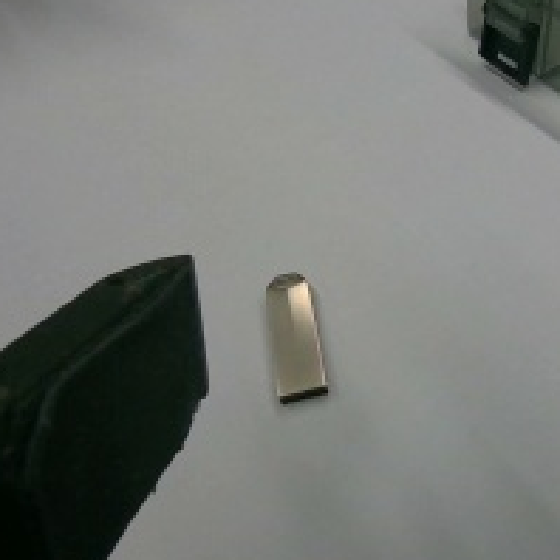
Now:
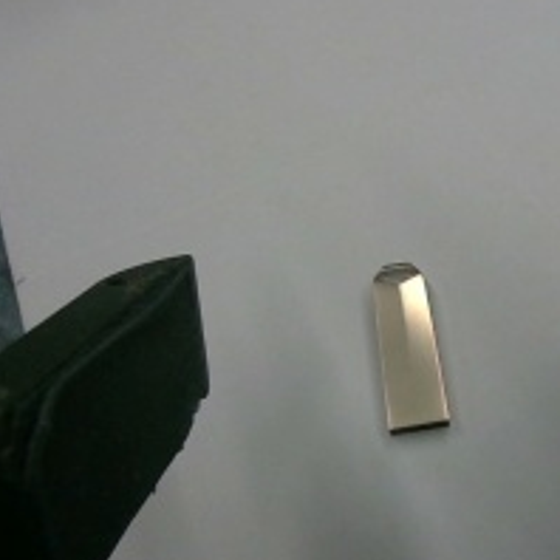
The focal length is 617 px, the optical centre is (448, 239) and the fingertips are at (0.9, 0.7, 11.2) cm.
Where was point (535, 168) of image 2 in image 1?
[403, 194]
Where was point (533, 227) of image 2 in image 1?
[399, 239]
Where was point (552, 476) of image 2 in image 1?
[411, 421]
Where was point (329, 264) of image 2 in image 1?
[230, 280]
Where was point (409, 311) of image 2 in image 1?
[295, 309]
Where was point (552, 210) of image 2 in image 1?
[416, 225]
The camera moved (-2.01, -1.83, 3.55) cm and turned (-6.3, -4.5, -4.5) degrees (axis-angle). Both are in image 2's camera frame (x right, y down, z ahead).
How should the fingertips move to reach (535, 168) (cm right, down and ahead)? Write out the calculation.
Same point in image 1: (403, 194)
Lens distortion: small
Without the rotation = (403, 194) rotated by (6.3, 4.5, 4.5) degrees = (458, 124)
Disparity in x = 458 - 535 = -77 px
Pixels from centre = 458 - 448 = 10 px
Depth = (focal length * move right - pixels from centre * move ahead) / disparity = (617 * (-2.01) - 10 * 3.55) / (-77) = (-1240.17 - 35.5) / (-77) = -1275.67 / (-77) = 16.6 cm
Right of the camera = (x - centre x) * depth / focal length = (535 - 448) * 16.6 / 617 = 2.3 cm
Down from the camera = (y - centre y) * depth / focal length = (168 - 239) * 16.6 / 617 = -1.9 cm
Offset = (right, down, depth) - fingertips = (2.3, -1.9, 16.6) - (0.9, 0.7, 11.2) = (1.4, -2.6, 5.4) cm
Between the fingers? no
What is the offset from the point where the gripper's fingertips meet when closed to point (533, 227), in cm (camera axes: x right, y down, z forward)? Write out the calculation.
Same point in image 1: (399, 239)
Lens distortion: small
Without the rotation = (399, 239) rotated by (6.3, 4.5, 4.5) degrees = (450, 169)
Disparity in x = 450 - 533 = -83 px
Pixels from centre = 450 - 448 = 2 px
Depth = (focal length * move right - pixels from centre * move ahead) / disparity = (617 * (-2.01) - 2 * 3.55) / (-83) = (-1240.17 - 7.1) / (-83) = -1247.27 / (-83) = 15.0 cm
Right of the camera = (x - centre x) * depth / focal length = (533 - 448) * 15.0 / 617 = 2.1 cm
Down from the camera = (y - centre y) * depth / focal length = (227 - 239) * 15.0 / 617 = -0.3 cm
Offset = (right, down, depth) - fingertips = (2.1, -0.3, 15.0) - (0.9, 0.7, 11.2) = (1.2, -1.0, 3.8) cm
Between the fingers? no
